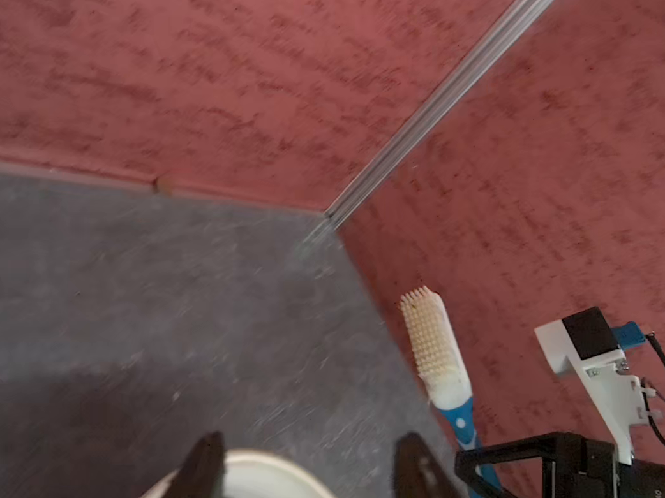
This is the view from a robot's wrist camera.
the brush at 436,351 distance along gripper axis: 204 mm
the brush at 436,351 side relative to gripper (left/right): right
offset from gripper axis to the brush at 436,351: right: 103 mm, down: 167 mm
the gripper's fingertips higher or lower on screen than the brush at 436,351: lower
